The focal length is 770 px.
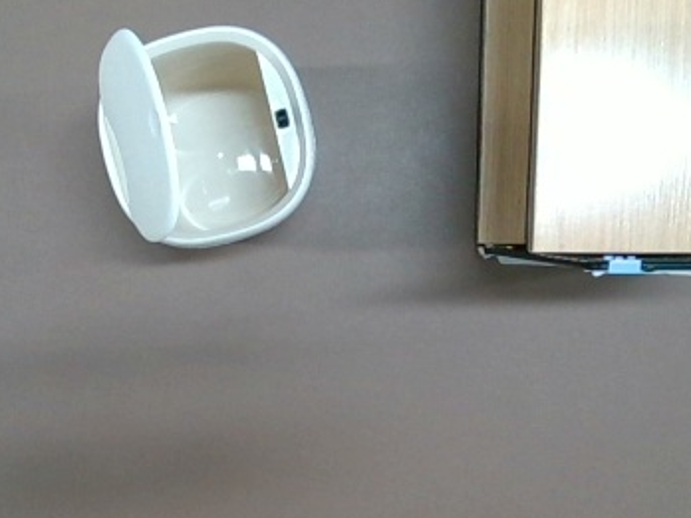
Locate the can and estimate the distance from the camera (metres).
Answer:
(223,141), 0.560 metres

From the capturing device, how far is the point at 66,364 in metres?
0.619

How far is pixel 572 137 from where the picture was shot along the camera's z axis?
465 mm

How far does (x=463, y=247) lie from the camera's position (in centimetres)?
63.1

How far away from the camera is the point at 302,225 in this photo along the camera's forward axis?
0.625 metres

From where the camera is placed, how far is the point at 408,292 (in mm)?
630

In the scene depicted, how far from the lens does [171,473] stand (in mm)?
626

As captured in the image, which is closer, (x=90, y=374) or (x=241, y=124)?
(x=241, y=124)

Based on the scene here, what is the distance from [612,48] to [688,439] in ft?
1.156

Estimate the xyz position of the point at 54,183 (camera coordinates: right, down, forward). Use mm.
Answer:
(-236, -61, 613)

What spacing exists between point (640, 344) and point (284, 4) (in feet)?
1.295

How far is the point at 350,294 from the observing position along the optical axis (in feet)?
2.061

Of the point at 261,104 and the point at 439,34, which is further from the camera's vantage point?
the point at 439,34

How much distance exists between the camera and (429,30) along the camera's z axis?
2.046 feet

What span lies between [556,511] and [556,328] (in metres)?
0.156

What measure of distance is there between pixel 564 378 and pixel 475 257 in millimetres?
126

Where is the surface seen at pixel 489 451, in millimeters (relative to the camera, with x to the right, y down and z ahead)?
(120, 162, 638)
